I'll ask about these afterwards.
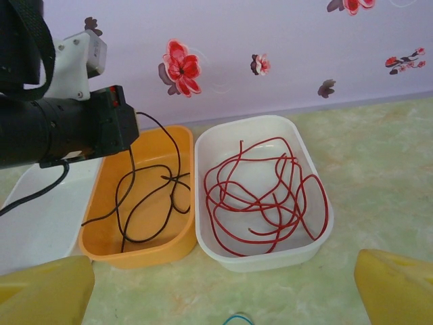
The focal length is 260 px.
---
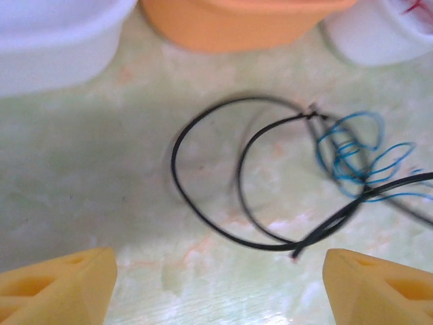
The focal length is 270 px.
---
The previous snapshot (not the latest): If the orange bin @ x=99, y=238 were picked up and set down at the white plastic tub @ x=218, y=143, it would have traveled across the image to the right.
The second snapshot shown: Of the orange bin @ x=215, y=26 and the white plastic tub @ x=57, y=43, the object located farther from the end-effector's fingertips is the orange bin.
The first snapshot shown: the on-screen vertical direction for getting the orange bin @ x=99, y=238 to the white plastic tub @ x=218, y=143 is up
